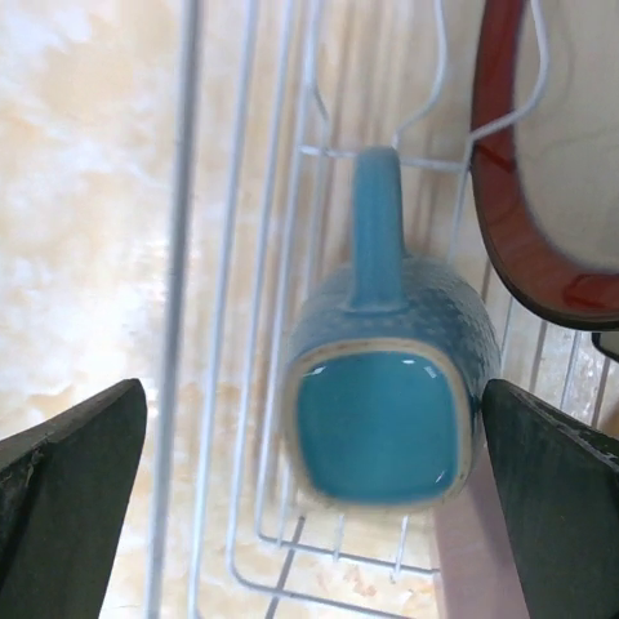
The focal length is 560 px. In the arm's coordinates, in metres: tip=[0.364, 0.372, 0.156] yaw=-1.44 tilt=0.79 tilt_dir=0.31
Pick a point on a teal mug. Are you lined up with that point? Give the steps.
Teal mug: at (391, 347)
Where the gripper would land if it went straight down: (314, 390)
Error right in the picture ≈ 0.021 m
Error up in the picture ≈ 0.013 m
Picture right, in the arm's axes = (cos(yaw), sin(yaw)) = (cos(-1.44), sin(-1.44)) = (0.130, -0.991)
Picture up, in the arm's axes = (-sin(yaw), cos(yaw)) = (0.991, 0.130)
Move = error right × picture right + error up × picture up = 0.021 × (0.130, -0.991) + 0.013 × (0.991, 0.130) = (0.016, -0.019) m
Goal = tip + move = (0.364, 0.372) + (0.016, -0.019) = (0.380, 0.353) m
Length of the move = √(0.016² + (-0.019)²) = 0.025 m
Lined up (within 0.02 m)? 0.025 ≥ 0.02, so no
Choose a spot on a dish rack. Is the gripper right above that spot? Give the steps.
Dish rack: at (555, 364)
Where the gripper would land if it went straight down: (314, 390)
Error right in the picture ≈ 0.091 m
Error up in the picture ≈ -0.015 m, after correcting for the viewing angle (in raw pixels, the point is above the landing spot)
Picture right, in the arm's axes = (cos(yaw), sin(yaw)) = (cos(-1.44), sin(-1.44)) = (0.130, -0.991)
Picture up, in the arm's axes = (-sin(yaw), cos(yaw)) = (0.991, 0.130)
Move = error right × picture right + error up × picture up = 0.091 × (0.130, -0.991) + (-0.015) × (0.991, 0.130) = (-0.003, -0.092) m
Goal = tip + move = (0.364, 0.372) + (-0.003, -0.092) = (0.361, 0.280) m
Length of the move = √((-0.003)² + (-0.092)²) = 0.092 m
Lined up (within 0.02 m)? 0.092 ≥ 0.02, so no
